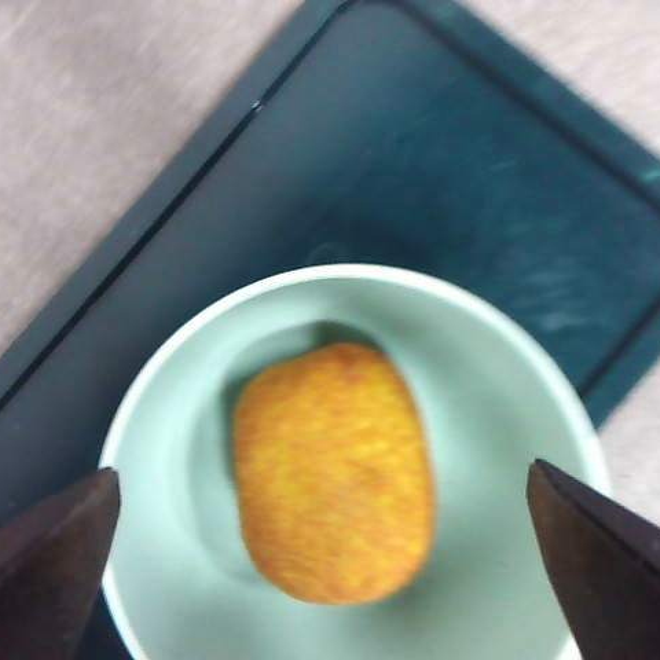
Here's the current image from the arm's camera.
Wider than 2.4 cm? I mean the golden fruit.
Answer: yes
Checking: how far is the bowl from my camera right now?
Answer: 17.3 cm
